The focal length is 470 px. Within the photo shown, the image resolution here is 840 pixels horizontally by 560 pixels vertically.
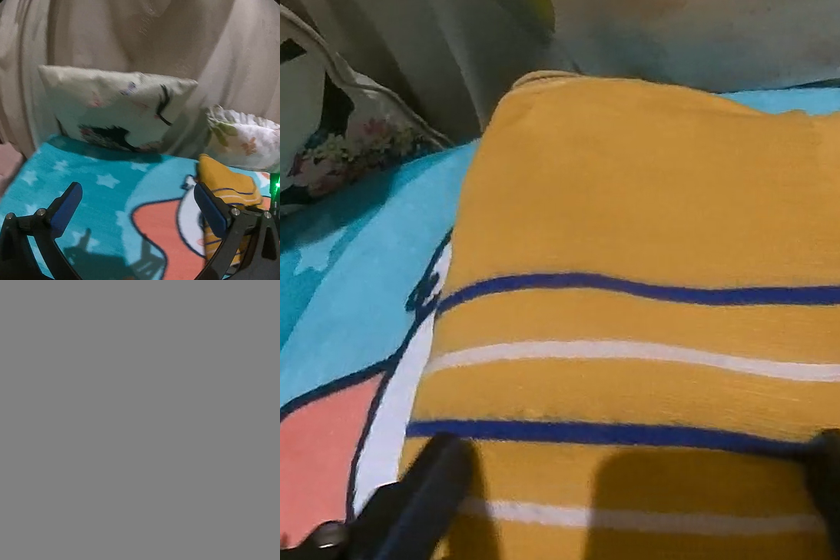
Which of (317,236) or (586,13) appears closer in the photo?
(586,13)

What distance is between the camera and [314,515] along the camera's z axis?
0.198m

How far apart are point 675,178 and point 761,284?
0.175ft

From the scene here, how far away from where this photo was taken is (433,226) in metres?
0.267

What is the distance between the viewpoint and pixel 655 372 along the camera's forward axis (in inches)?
4.17

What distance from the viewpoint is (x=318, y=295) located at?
28.9 cm

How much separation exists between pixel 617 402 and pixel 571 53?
0.215 meters

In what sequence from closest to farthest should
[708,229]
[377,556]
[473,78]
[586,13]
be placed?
[377,556] < [708,229] < [586,13] < [473,78]

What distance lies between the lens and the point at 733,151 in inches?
5.88

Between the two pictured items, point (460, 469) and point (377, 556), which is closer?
point (377, 556)

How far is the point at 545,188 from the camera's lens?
16.6 centimetres

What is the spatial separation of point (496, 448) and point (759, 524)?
0.065 m

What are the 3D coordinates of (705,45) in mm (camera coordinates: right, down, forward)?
(69, -120, 209)

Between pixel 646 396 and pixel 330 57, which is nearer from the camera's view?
pixel 646 396

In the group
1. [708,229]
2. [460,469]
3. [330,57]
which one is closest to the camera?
[460,469]

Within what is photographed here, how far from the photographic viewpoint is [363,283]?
0.272 m

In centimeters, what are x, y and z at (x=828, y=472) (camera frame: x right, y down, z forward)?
(5.2, 3.8, 7.6)

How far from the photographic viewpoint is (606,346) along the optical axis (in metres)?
0.113

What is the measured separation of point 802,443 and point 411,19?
32.0 centimetres

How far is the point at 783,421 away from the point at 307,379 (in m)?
0.258

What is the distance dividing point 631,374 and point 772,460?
0.038 m

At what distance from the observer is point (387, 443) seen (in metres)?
0.200

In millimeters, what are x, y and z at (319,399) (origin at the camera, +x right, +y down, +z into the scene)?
(-139, 65, 237)
